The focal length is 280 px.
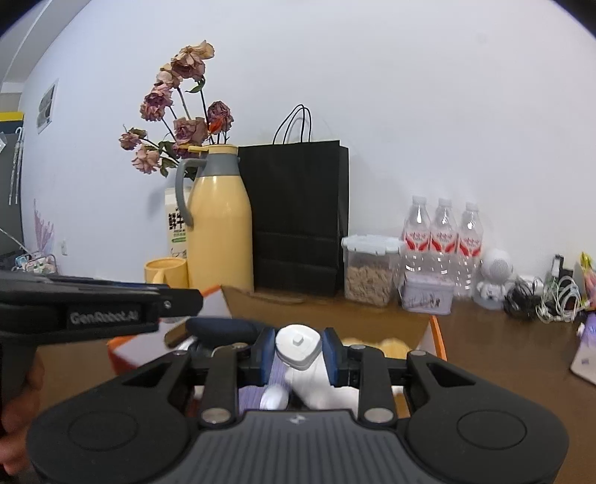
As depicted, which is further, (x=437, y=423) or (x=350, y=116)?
(x=350, y=116)

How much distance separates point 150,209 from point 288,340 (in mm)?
932

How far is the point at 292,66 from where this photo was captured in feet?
1.940

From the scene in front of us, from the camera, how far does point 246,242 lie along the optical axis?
544 millimetres

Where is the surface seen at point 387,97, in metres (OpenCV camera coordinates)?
(0.209, -0.407, 0.542)

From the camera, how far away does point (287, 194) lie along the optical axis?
0.581m

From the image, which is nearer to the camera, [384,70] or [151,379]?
[151,379]

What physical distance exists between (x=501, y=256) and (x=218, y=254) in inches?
23.66

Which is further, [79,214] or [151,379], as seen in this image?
[79,214]

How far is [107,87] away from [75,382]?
4.141 ft

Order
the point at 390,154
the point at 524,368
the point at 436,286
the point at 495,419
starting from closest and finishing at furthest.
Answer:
the point at 495,419 < the point at 524,368 < the point at 436,286 < the point at 390,154

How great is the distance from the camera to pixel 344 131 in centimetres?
60.3

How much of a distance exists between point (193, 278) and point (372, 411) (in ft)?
1.731

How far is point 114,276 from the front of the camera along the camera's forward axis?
1051 millimetres

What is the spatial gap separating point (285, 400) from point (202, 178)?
42.5cm

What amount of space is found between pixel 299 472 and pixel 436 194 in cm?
65.0

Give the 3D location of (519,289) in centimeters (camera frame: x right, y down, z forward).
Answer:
(50.7, 4.7, 48.6)

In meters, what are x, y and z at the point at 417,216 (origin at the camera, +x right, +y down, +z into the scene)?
(0.267, -0.117, 0.578)

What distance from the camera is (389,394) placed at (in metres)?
0.067

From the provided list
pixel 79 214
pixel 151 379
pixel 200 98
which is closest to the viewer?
pixel 151 379

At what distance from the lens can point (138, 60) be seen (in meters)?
0.736

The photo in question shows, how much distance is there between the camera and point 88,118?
2.961 feet

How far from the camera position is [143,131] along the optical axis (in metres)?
0.610
